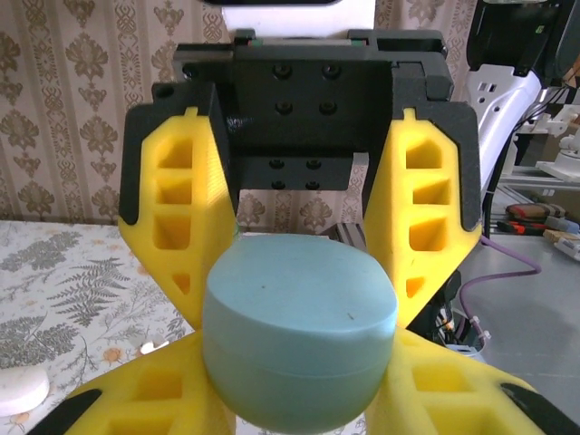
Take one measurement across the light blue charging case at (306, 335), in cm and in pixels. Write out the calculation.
Physical span: about 3.5 cm
Endpoints: (203, 321), (391, 348)
Span in the image = sqrt((391 - 203)^2 + (348 - 321)^2) = 190 px
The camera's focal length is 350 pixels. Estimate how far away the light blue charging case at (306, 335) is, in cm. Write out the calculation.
Depth = focal length * physical span / span in the image = 350 * 3.5 / 190 = 6.4 cm
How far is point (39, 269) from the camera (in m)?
0.53
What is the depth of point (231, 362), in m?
0.06
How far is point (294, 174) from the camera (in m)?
0.16
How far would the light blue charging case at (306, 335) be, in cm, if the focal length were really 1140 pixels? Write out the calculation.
Depth = focal length * physical span / span in the image = 1140 * 3.5 / 190 = 21.0 cm
